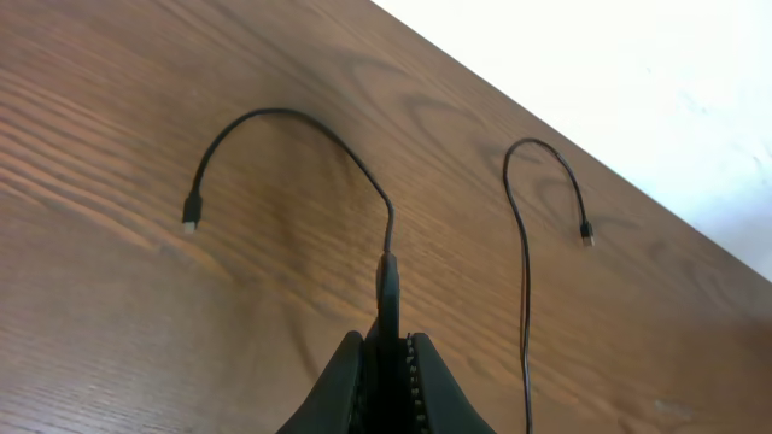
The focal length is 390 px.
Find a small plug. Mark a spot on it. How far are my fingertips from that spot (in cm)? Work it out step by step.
Where the fingertips would meet: pixel (384, 356), depth ≈ 9.5 cm
Small plug: pixel (194, 203), depth ≈ 31.5 cm
Forward = object depth - fingertip depth = 31.5 - 9.5 = 22.0 cm
Right of the fingertips ≈ -15.6 cm
Down from the fingertips ≈ -4.5 cm
Distance = √(forward² + right² + down²) = √(22.0² + (-15.6)² + (-4.5)²) = 27.3 cm
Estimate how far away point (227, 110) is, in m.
0.348
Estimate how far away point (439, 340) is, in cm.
38.9
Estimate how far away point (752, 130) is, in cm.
46.8
